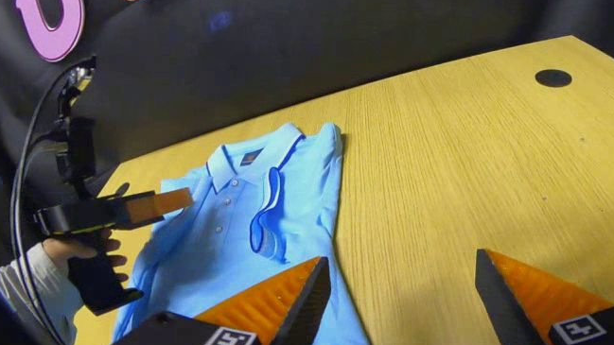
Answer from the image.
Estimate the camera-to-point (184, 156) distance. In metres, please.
0.571
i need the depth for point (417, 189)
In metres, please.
0.283
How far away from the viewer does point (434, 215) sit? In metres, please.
0.252
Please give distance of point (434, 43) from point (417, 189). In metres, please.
0.319
